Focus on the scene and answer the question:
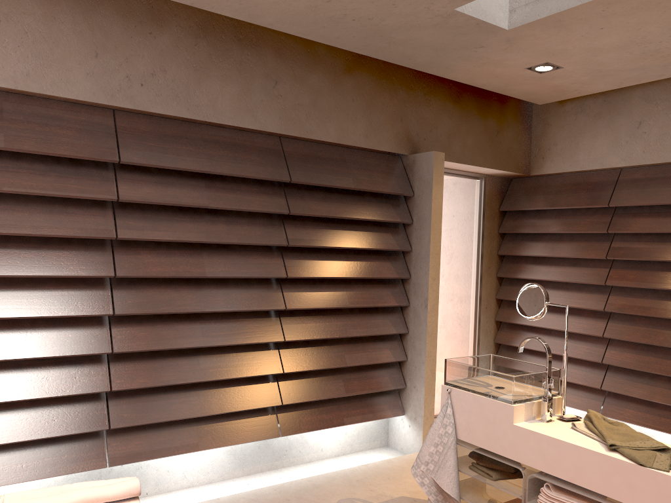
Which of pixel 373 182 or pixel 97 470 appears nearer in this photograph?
pixel 97 470

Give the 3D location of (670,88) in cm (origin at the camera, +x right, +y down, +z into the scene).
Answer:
(227, -111, 394)

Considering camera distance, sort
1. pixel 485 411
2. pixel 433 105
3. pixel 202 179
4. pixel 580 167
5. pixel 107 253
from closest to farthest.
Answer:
1. pixel 485 411
2. pixel 107 253
3. pixel 202 179
4. pixel 433 105
5. pixel 580 167

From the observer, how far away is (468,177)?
190 inches

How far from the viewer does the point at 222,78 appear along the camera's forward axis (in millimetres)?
3254

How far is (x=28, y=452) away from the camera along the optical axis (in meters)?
2.73

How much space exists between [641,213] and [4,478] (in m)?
4.12

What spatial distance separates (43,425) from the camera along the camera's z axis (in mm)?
2731

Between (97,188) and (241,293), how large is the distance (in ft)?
3.16

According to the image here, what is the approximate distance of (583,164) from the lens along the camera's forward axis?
445cm

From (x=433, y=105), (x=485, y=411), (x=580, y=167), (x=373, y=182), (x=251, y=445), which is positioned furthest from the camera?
(x=580, y=167)

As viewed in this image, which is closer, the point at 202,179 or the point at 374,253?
the point at 202,179

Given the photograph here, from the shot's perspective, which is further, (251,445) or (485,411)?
(251,445)

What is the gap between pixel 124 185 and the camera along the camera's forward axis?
2.93m

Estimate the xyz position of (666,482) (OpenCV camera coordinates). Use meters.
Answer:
(1.11, 0.78, 1.96)

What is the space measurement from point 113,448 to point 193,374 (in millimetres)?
528

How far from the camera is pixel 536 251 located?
469 cm

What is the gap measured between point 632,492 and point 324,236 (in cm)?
215

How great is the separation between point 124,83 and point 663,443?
9.54 ft

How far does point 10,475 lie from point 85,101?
1.79m

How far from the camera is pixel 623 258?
409cm

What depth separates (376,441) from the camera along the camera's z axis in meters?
4.10

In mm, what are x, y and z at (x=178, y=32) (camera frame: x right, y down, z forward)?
(-838, -1171, 3104)
